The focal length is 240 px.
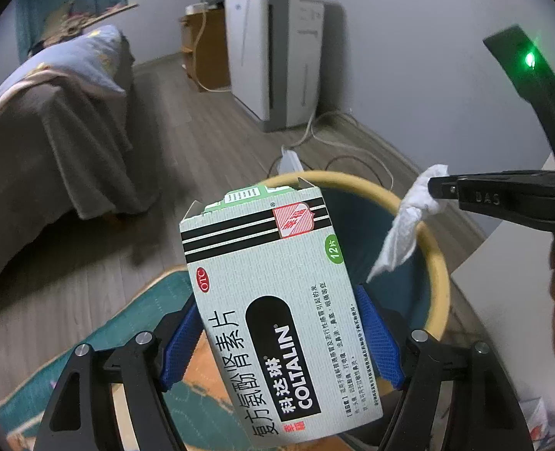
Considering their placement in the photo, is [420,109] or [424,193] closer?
[424,193]

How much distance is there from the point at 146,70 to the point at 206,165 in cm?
218.9

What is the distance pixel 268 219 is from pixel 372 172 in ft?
2.294

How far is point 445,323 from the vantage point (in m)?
0.169

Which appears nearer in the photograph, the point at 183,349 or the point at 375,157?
the point at 183,349

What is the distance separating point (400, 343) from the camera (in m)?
0.067

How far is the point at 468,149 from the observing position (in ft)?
1.427

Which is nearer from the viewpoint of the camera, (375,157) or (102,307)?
(102,307)

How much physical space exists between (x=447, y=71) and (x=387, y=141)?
12.97 inches

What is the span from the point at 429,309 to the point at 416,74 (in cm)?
61.3

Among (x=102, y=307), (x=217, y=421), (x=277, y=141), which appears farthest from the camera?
(x=277, y=141)

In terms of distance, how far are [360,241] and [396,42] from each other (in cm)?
60.0

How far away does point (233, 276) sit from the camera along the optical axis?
10.1 centimetres

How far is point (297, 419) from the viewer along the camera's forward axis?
8.2cm

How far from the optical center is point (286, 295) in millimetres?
99

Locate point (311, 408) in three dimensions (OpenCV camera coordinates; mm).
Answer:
(15, 83, 84)

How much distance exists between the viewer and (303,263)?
0.102 meters

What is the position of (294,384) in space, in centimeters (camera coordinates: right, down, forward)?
(0.7, 7.0, 8.8)

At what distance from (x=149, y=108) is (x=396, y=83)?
1235mm

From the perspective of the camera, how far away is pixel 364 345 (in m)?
0.092

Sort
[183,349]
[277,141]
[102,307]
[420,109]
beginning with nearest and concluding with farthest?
[183,349], [102,307], [420,109], [277,141]

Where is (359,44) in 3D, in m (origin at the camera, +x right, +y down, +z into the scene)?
(0.262, -0.593, 0.576)

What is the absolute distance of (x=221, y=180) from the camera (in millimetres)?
681
